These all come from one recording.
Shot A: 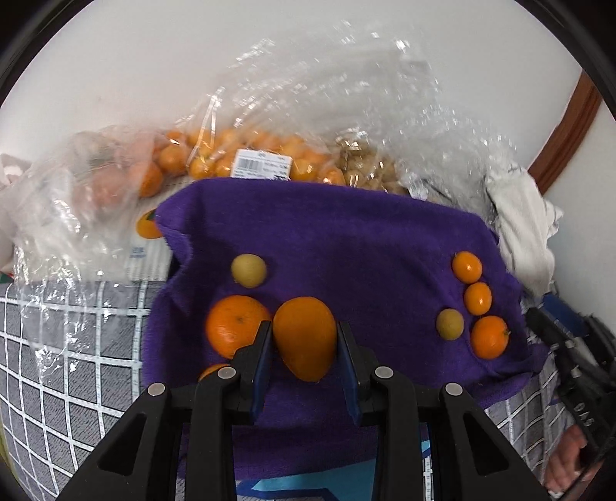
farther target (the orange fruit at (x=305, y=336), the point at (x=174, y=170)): The point at (x=174, y=170).
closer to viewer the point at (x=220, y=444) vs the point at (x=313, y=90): The point at (x=220, y=444).
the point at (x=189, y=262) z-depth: 0.13 meters.
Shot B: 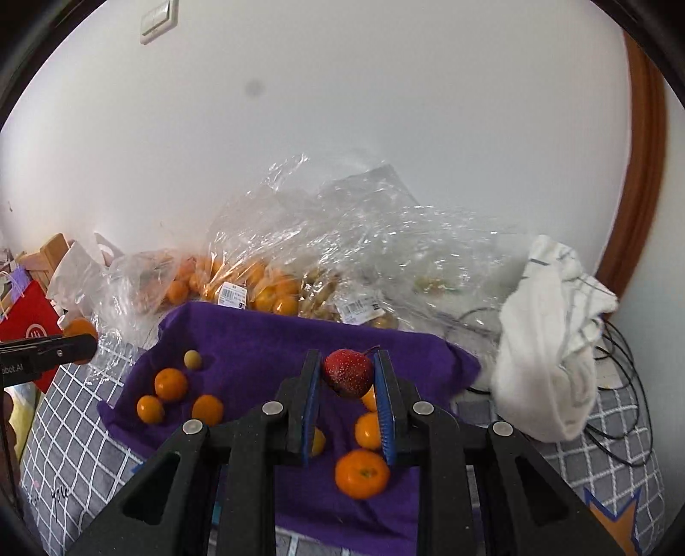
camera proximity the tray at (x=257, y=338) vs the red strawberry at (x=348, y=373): The red strawberry.
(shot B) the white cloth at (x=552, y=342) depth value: 0.19 meters.
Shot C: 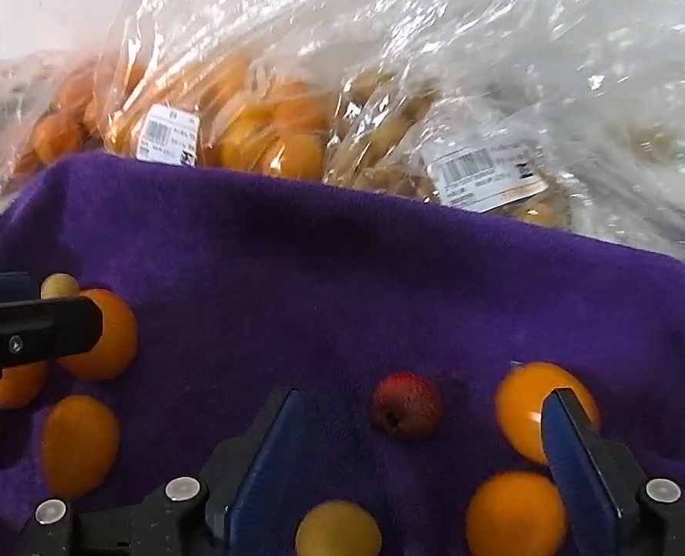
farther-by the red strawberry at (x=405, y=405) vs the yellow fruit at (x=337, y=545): 0.03 meters.
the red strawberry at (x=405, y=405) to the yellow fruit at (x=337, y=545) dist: 0.05 meters.
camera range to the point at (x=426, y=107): 0.21 meters.
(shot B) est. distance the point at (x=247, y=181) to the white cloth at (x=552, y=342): 0.44 meters.
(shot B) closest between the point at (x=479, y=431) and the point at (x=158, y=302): The point at (x=479, y=431).
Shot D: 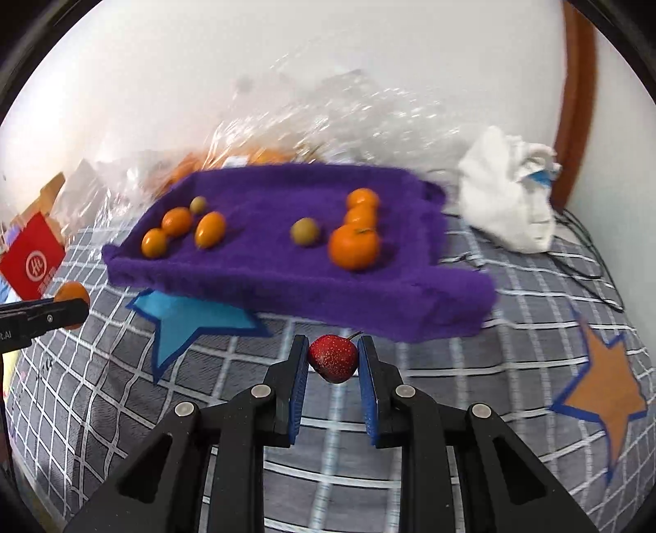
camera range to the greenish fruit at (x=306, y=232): 0.24 meters.
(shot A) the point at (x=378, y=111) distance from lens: 0.23 meters.
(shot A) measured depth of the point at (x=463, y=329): 0.17 meters.
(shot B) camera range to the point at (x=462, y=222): 0.29 meters.
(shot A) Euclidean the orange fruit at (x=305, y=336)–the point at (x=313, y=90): 0.25 meters.
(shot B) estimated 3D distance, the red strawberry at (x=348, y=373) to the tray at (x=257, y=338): 0.22 meters.
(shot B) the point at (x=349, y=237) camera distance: 0.34 meters.
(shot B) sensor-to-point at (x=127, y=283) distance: 0.32 meters.
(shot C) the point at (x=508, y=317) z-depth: 0.18 meters.
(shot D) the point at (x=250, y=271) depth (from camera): 0.18 meters.
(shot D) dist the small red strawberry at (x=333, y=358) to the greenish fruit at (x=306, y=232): 0.15 meters.
